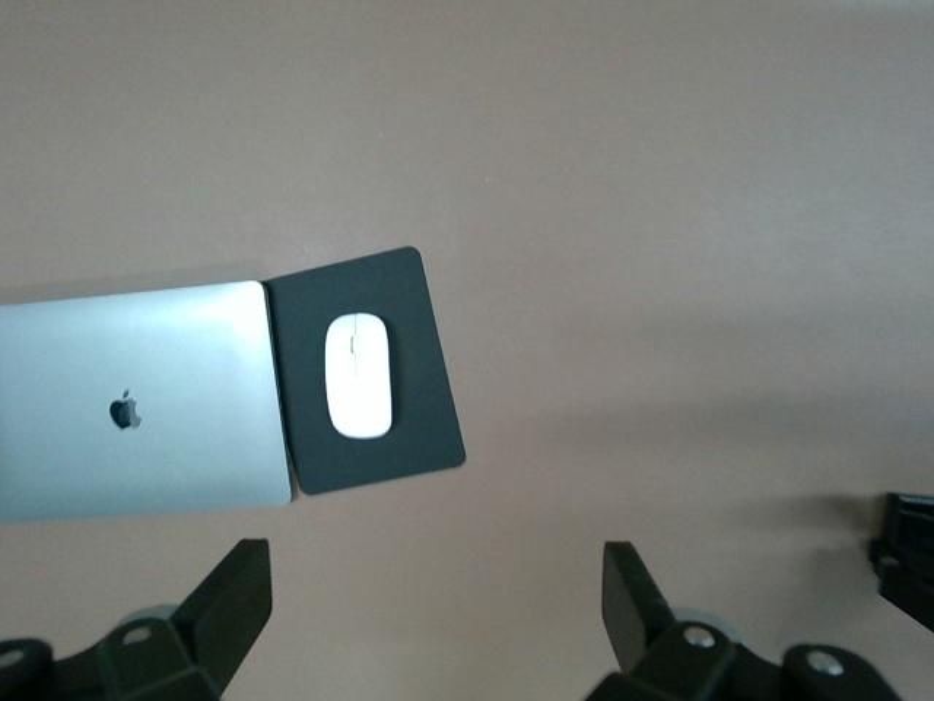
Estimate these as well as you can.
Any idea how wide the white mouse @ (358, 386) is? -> 2.2 inches
